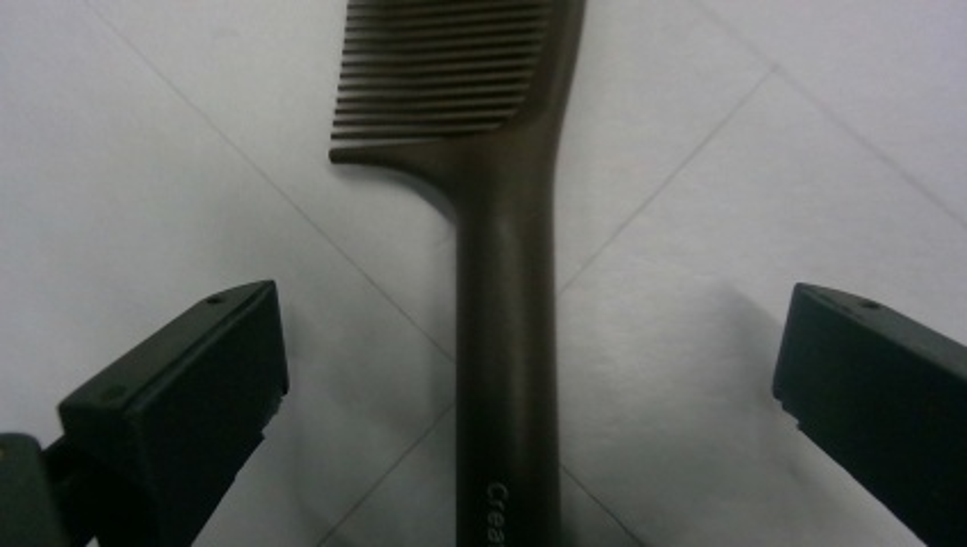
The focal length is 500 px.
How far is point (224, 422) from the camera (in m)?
0.069
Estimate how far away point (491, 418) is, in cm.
8.7
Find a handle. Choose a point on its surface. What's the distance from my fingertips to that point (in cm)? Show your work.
Where the fingertips would meet: pixel (521, 301), depth ≈ 11.2 cm
Handle: pixel (509, 475), depth ≈ 8.5 cm
Forward = object depth - fingertip depth = 8.5 - 11.2 = -2.7 cm
Right of the fingertips ≈ -0.4 cm
Down from the fingertips ≈ 2.8 cm
Total distance = √(forward² + right² + down²) = √((-2.7)² + (-0.4)² + 2.8²) = 3.9 cm
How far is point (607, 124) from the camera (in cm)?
10.7
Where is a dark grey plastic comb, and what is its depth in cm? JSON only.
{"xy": [457, 64], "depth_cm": 10.3}
